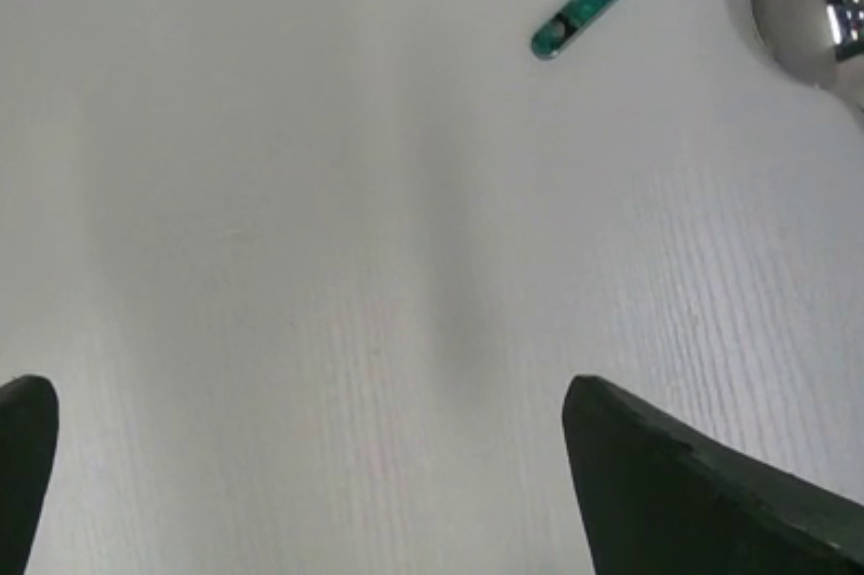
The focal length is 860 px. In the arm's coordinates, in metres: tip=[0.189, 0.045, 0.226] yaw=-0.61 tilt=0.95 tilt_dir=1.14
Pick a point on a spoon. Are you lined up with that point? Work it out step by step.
Spoon: pixel (812, 1)
Spot straight below the gripper: (435, 347)
Error right in the picture ≈ 0.140 m
Error up in the picture ≈ 0.128 m
Picture right, in the arm's axes = (cos(yaw), sin(yaw)) = (cos(-0.61), sin(-0.61)) = (0.820, -0.573)
Picture up, in the arm's axes = (-sin(yaw), cos(yaw)) = (0.573, 0.820)
Move = error right × picture right + error up × picture up = 0.140 × (0.820, -0.573) + 0.128 × (0.573, 0.820) = (0.188, 0.025) m
Target = tip + move = (0.189, 0.045) + (0.188, 0.025) = (0.377, 0.070) m
Length of the move = √(0.188² + 0.025²) = 0.190 m
Lined up (within 0.02 m)? 0.190 ≥ 0.02, so no
